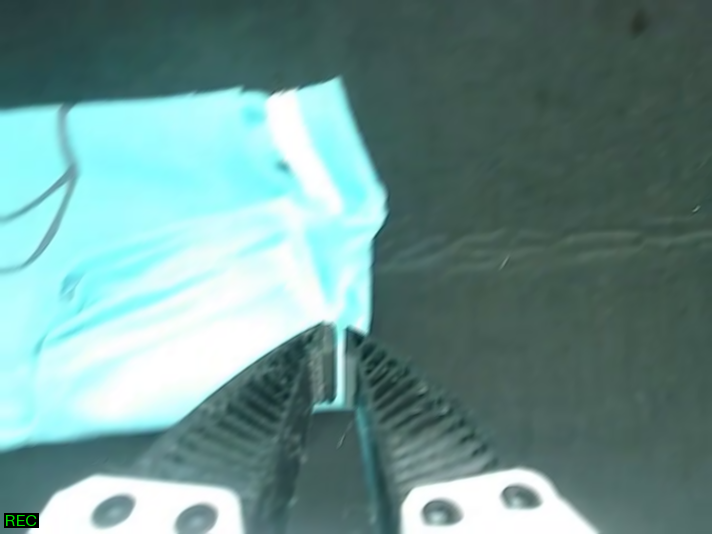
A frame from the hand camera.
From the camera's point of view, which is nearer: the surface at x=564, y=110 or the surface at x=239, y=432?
the surface at x=239, y=432
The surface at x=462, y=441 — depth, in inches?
3.5 in
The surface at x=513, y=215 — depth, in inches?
8.9 in
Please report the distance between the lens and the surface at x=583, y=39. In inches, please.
8.6 in
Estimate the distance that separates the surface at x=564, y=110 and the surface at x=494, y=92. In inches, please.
1.3 in
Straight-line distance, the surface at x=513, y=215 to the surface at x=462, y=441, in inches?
6.1 in
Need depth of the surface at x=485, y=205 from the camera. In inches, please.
8.9 in
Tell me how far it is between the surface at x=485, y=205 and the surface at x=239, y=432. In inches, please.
6.5 in
